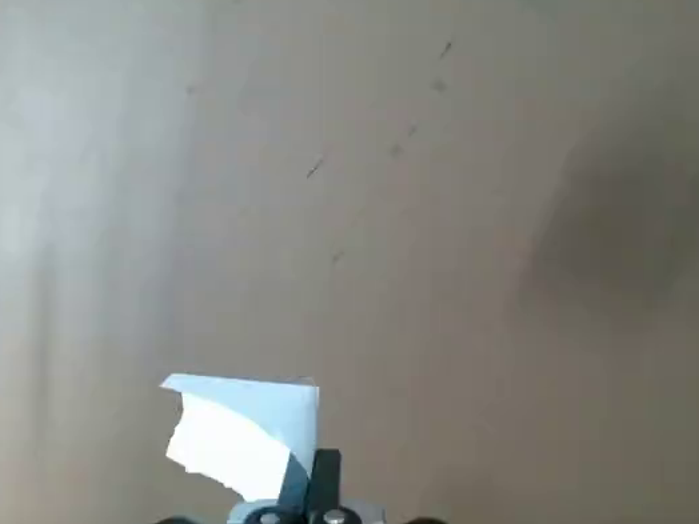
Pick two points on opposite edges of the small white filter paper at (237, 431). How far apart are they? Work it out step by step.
True size ≈ 3.5 cm
Edge pixels: (233, 488), (242, 381)
Apparent size = √((242 - 233)² + (488 - 381)²) = 107 px
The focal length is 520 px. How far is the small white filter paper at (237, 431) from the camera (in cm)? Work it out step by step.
Depth = focal length × true size / apparent size = 520 × 3.5 / 107 = 17.0 cm
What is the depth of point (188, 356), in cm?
36.6
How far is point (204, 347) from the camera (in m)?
0.362
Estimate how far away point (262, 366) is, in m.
0.362
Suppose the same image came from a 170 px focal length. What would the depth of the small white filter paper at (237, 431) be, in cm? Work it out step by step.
Depth = focal length × true size / apparent size = 170 × 3.5 / 107 = 5.6 cm
